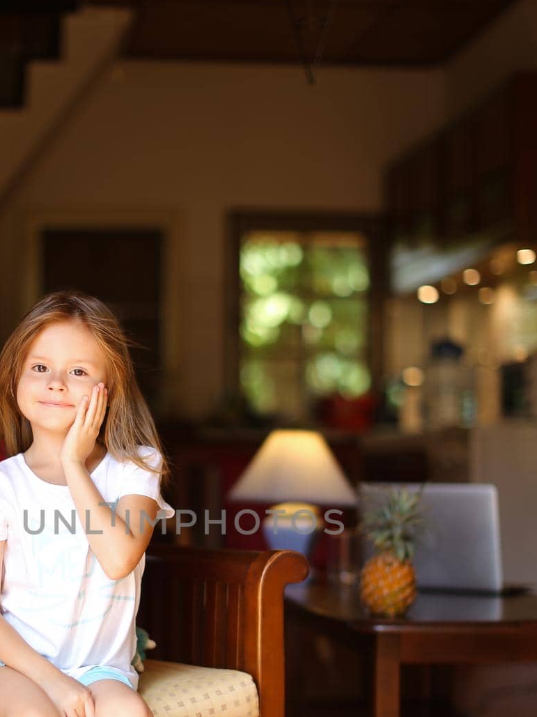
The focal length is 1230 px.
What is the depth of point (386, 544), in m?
2.75
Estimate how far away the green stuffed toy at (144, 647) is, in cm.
214.5
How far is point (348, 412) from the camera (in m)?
7.16
